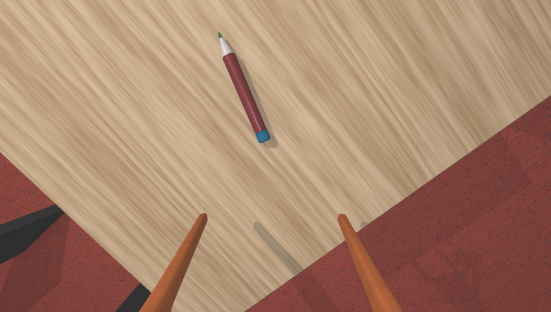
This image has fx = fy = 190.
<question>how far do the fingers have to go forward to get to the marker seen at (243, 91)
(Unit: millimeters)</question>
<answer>approx. 51 mm</answer>
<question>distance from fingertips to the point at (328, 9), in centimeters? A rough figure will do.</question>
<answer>approx. 17 cm</answer>
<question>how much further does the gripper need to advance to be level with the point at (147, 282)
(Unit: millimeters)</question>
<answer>approx. 16 mm</answer>
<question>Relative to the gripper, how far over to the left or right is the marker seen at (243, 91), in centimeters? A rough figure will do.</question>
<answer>left by 2 cm</answer>
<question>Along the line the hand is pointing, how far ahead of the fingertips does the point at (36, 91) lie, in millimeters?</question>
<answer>approx. 68 mm</answer>
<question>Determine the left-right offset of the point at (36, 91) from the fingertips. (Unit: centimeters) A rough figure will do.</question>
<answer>left by 21 cm</answer>
